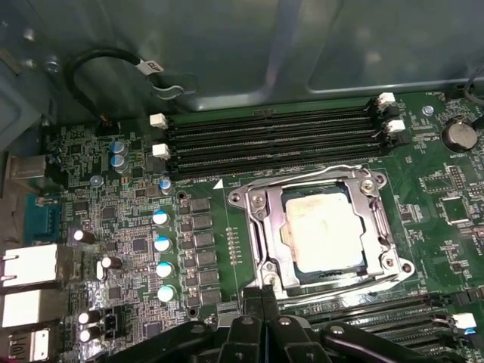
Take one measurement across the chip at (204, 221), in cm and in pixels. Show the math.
True size ≈ 1.0 cm
Edge pixels: (193, 223), (211, 220)
Size in pixels = √((211 − 193)² + (223 − 220)²) = 18 px
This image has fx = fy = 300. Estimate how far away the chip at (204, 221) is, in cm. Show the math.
Distance from the camera = focal length × true size ÷ size in pixels = 300 × 1.0 ÷ 18 = 16.7 cm
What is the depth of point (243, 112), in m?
0.202
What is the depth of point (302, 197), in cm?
18.2
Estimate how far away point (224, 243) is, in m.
0.175
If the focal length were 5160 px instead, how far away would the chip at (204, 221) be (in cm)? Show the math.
Distance from the camera = focal length × true size ÷ size in pixels = 5160 × 1.0 ÷ 18 = 286.7 cm
